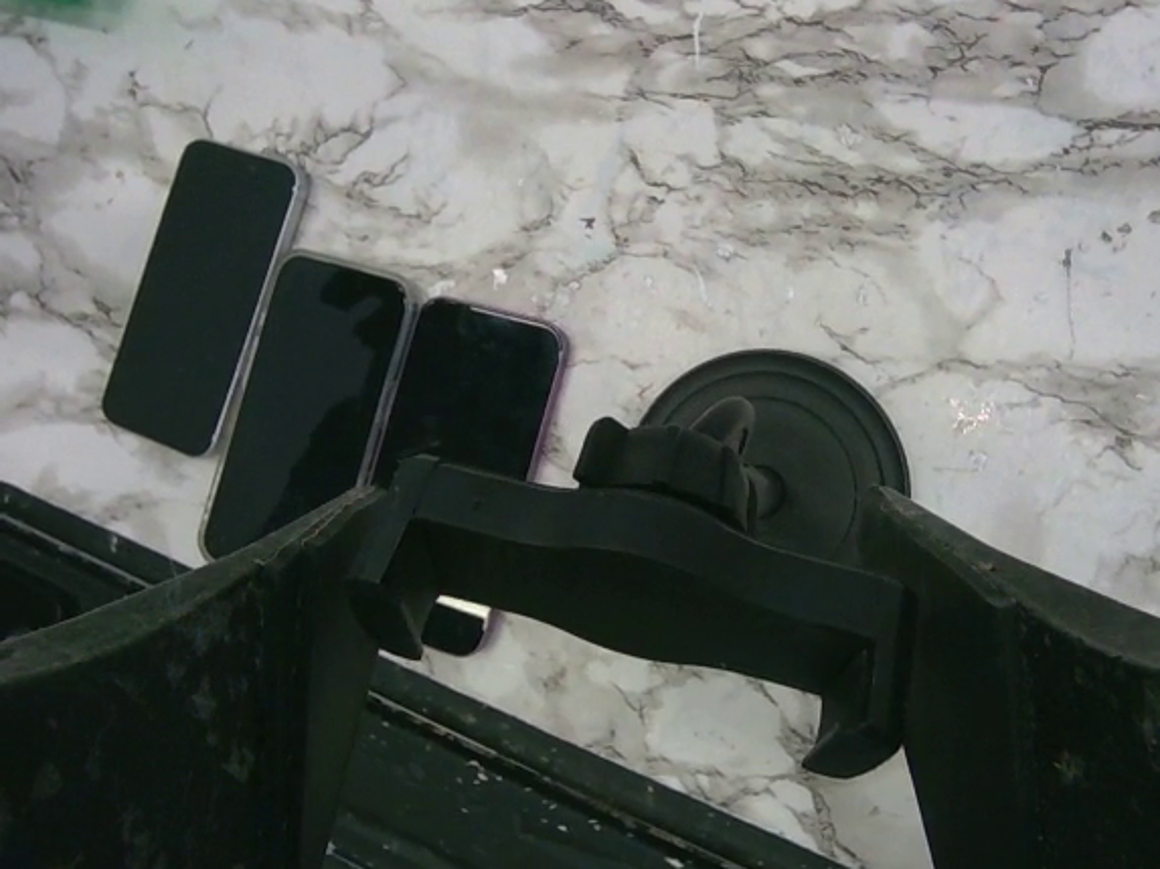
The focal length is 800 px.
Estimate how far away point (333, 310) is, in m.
0.36
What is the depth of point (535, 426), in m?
0.34
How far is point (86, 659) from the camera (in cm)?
7.3
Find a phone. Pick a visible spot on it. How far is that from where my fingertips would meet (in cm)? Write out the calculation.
Where the fingertips would meet: pixel (622, 511), depth ≈ 14.9 cm
Phone: pixel (231, 209), depth ≈ 37.5 cm
Forward = object depth - fingertip depth = 37.5 - 14.9 = 22.6 cm
Right of the fingertips ≈ -19.5 cm
Down from the fingertips ≈ -11.3 cm
Straight-line distance = sqrt(forward^2 + right^2 + down^2) = sqrt(22.6^2 + (-19.5)^2 + (-11.3)^2) = 31.9 cm
